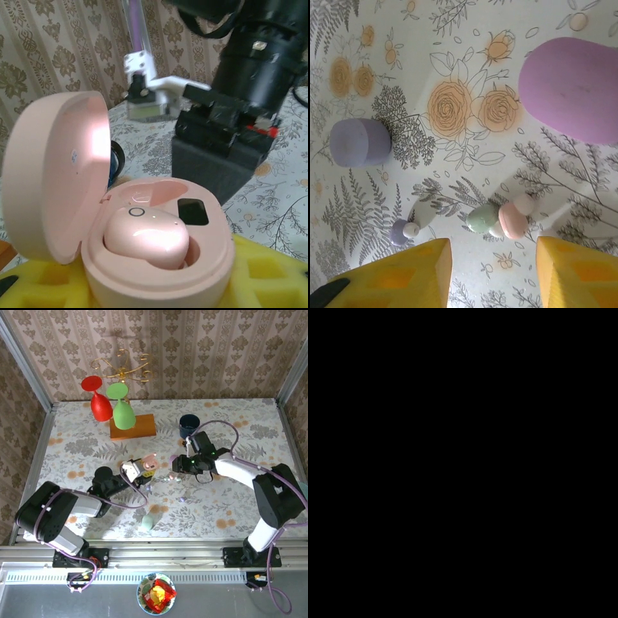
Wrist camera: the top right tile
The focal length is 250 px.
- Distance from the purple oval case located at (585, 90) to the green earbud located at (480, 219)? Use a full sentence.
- The green earbud located at (480, 219) and the purple oval case located at (585, 90) are 4 in apart.
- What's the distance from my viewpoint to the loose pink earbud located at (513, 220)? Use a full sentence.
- Relative to the camera, the loose pink earbud located at (513, 220) sits at a depth of 6 in.
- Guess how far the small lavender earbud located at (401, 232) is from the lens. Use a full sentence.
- The small lavender earbud located at (401, 232) is at a depth of 8 in.
